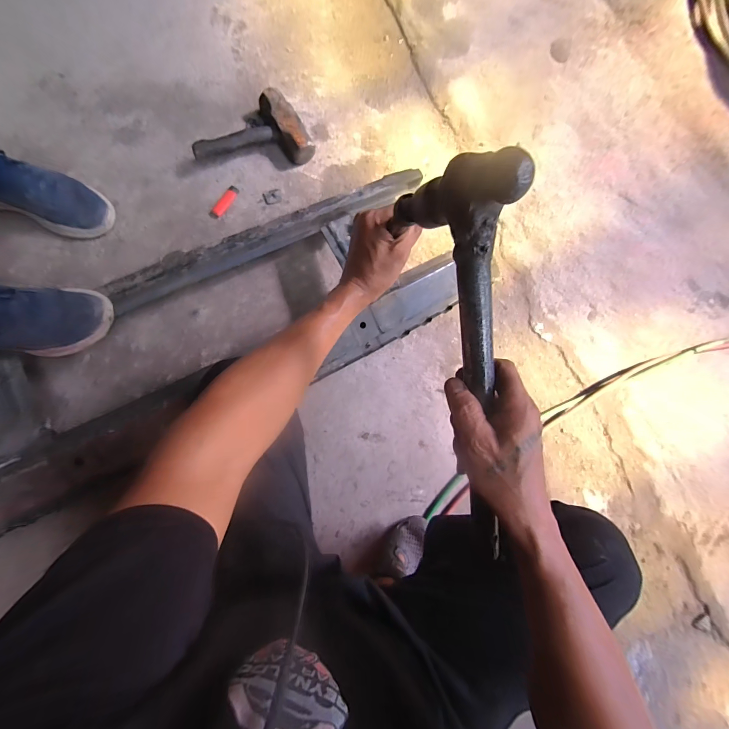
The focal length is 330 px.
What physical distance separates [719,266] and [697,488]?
544mm

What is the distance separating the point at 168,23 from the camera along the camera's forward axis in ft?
2.565

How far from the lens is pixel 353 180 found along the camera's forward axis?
80.9 centimetres

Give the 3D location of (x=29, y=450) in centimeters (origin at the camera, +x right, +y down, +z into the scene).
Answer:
(-57.3, 14.7, 56.2)

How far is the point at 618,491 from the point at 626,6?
119.7 cm

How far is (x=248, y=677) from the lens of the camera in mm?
209

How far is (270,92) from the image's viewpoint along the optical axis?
2.447 ft

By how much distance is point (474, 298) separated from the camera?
262 millimetres

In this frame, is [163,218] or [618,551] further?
[163,218]

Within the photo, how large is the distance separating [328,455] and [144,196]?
71.7 cm

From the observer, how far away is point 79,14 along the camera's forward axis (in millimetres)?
764

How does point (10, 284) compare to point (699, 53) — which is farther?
point (699, 53)

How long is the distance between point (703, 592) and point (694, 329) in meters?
0.646

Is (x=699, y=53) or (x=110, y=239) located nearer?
(x=110, y=239)

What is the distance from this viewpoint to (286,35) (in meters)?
0.825

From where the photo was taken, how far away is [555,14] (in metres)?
0.818

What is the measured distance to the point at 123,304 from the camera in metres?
0.648

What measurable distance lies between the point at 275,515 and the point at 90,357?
0.555 meters

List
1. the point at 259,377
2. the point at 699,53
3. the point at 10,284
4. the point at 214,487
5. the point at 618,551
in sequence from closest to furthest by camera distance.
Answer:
the point at 214,487, the point at 259,377, the point at 618,551, the point at 10,284, the point at 699,53

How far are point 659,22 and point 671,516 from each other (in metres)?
1.210

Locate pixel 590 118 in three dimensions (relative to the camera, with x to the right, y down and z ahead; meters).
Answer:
(0.569, -0.620, 0.831)

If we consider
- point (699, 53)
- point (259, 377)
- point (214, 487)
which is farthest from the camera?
point (699, 53)

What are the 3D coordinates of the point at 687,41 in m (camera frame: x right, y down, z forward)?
(0.776, -0.776, 0.791)
